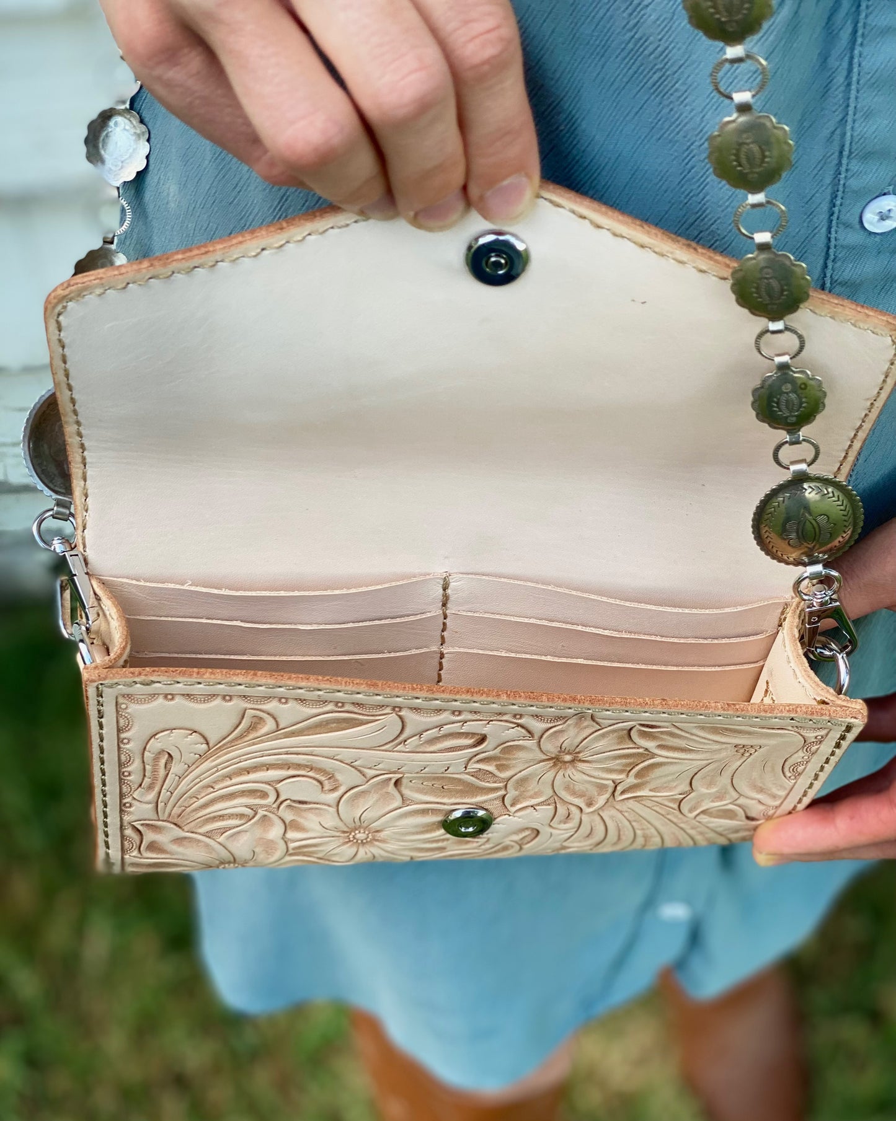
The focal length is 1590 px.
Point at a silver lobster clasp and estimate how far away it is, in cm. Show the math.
Pixel: (829, 615)
Edge pixels: (812, 565), (844, 692)
Span in the image = √((844 - 812)² + (692 - 565)²) = 131 px
Actual span ≈ 3.6 cm
Depth = focal length · actual span / span in the image = 1590 · 3.6 / 131 = 43.7 cm
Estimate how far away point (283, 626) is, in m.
0.448
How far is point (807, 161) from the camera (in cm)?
39.0
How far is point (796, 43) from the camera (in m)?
0.375
